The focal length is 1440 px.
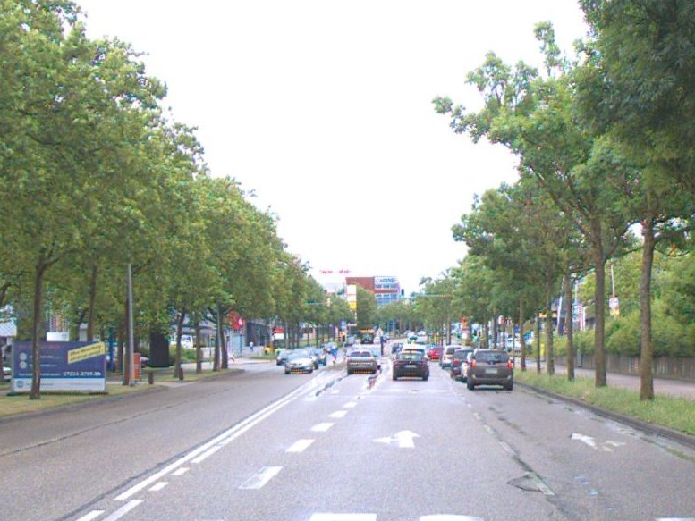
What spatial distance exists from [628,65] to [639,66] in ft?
4.71

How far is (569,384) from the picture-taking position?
49.0m

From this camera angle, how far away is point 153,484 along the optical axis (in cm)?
1646

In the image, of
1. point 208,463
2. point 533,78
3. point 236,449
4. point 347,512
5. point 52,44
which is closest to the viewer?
point 347,512

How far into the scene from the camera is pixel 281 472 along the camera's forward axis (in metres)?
17.9

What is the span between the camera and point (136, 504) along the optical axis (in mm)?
14154

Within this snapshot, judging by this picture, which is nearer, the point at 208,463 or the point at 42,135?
the point at 208,463

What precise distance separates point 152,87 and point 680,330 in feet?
114

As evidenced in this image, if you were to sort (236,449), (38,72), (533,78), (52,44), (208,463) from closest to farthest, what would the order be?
1. (208,463)
2. (236,449)
3. (38,72)
4. (52,44)
5. (533,78)

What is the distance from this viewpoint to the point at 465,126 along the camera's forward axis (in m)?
44.3

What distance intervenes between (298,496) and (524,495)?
93.8 inches

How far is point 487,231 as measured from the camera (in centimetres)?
6324

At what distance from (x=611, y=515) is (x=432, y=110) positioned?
3138cm

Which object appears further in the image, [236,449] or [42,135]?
[42,135]

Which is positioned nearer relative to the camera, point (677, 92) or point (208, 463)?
point (677, 92)

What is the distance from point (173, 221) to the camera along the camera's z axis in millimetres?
52290

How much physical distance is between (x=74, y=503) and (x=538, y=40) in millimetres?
32804

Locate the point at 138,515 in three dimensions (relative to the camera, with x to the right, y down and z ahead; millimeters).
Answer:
(-1921, 2239, 13368)

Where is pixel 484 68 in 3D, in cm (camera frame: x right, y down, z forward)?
(411, -547, 4335)

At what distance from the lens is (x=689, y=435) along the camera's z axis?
2526 centimetres

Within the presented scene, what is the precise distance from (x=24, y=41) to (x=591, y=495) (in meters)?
17.0

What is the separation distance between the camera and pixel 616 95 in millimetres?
16589

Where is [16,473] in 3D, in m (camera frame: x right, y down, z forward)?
(-4.33, 2.66, 19.14)
